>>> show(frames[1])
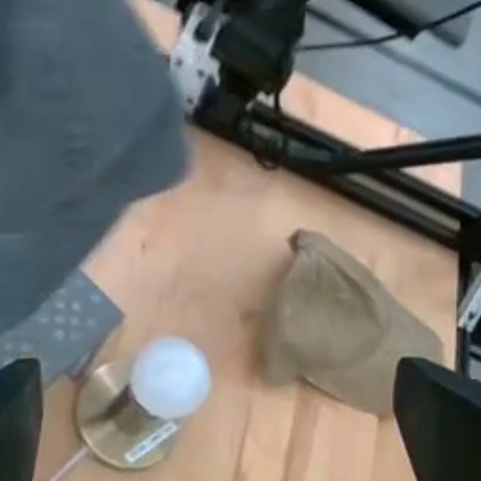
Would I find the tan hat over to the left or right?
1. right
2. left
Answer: 1.
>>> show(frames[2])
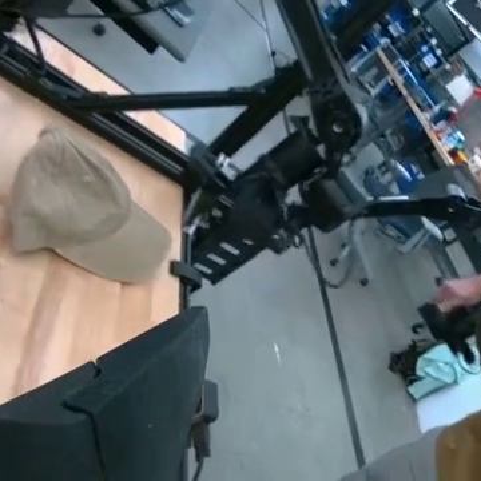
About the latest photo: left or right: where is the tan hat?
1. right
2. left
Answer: 2.
